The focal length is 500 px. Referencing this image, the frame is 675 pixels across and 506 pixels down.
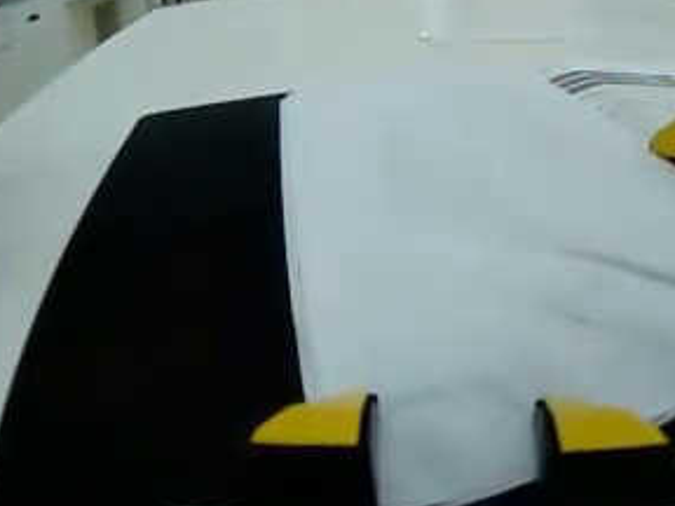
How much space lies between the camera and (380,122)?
0.929 ft

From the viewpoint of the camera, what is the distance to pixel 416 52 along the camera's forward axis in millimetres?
420

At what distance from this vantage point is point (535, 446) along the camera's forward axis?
11.0 centimetres

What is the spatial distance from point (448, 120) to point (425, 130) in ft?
0.062

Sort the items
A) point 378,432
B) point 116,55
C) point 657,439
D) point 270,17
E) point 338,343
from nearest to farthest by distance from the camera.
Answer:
point 657,439 → point 378,432 → point 338,343 → point 116,55 → point 270,17

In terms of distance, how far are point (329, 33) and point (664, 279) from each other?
46.5 cm

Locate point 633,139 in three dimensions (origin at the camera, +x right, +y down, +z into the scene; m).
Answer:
(0.155, -0.058, 0.222)

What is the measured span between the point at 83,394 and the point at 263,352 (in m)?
0.065

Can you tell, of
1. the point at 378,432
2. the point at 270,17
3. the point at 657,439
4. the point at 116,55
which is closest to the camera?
the point at 657,439

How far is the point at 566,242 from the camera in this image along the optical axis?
0.555 ft

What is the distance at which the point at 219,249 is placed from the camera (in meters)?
0.201

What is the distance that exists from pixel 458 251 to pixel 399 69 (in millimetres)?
251

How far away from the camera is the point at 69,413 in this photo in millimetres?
138

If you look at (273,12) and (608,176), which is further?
(273,12)

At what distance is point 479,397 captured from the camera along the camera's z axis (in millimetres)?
127

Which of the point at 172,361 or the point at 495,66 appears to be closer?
the point at 172,361

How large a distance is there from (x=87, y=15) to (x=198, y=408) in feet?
9.152

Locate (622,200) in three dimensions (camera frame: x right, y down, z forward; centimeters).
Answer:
(11.9, -2.0, 18.2)

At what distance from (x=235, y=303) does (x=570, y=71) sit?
0.963 ft

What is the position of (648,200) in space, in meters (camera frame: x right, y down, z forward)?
(0.131, -0.020, 0.179)

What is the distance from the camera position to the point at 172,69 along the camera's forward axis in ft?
1.495

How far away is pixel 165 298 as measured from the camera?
18.0 centimetres
